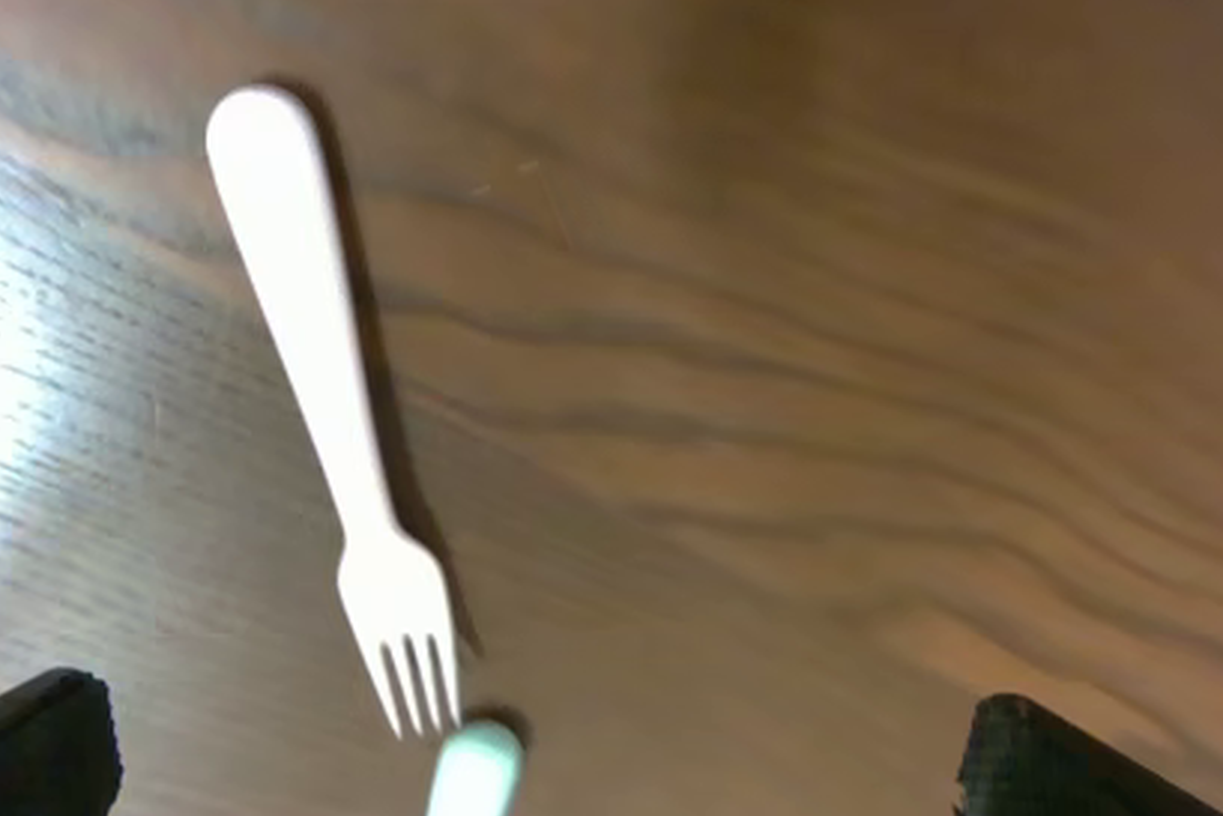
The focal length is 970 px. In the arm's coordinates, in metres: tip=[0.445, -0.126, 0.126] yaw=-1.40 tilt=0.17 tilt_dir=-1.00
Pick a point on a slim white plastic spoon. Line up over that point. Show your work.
Slim white plastic spoon: at (482, 754)
Going straight down, the gripper lands at: (436, 338)
Gap right in the image: about 0.009 m
Gap up in the image: about -0.118 m
Image right, in the arm's axes = (cos(yaw), sin(yaw)) = (cos(-1.40), sin(-1.40)) = (0.170, -0.985)
Image up, in the arm's axes = (-sin(yaw), cos(yaw)) = (0.985, 0.170)
Move = gap right * image right + gap up * image up = 0.009 * (0.170, -0.985) + (-0.118) * (0.985, 0.170) = (-0.115, -0.029) m
Target = tip + move = (0.445, -0.126) + (-0.115, -0.029) = (0.330, -0.155) m
Length of the move = sqrt((-0.115)^2 + (-0.029)^2) = 0.119 m
Lined up to begin with (within 0.02 m)? 0.119 >= 0.02, so no
